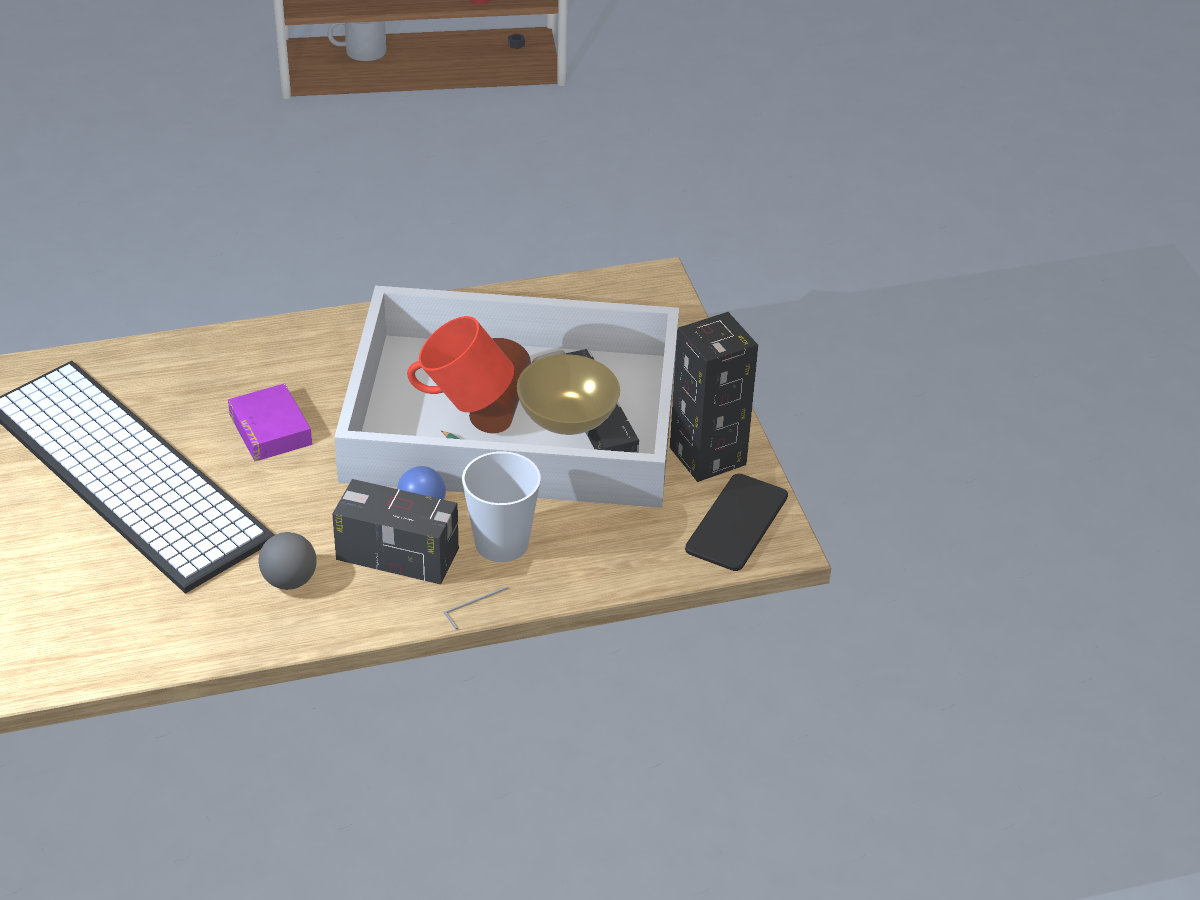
From where the picture was taken, the bowl seen at (568, 393) is about 2.62 meters away.
Of the box seen at (396, 531) and the spot at pixel (1134, 502), nearest the camera position is the box seen at (396, 531).
The distance from the camera to the spot at pixel (358, 540) is 2.43 meters.
From the look of it, the mug seen at (463, 365) is 2.52 meters from the camera.
The extra depth of the spot at pixel (1121, 420) over the ball seen at (287, 560) is 1.22 meters.
Of the spot at pixel (362, 289) and the spot at pixel (756, 479), the one in front from the camera's view is the spot at pixel (756, 479).
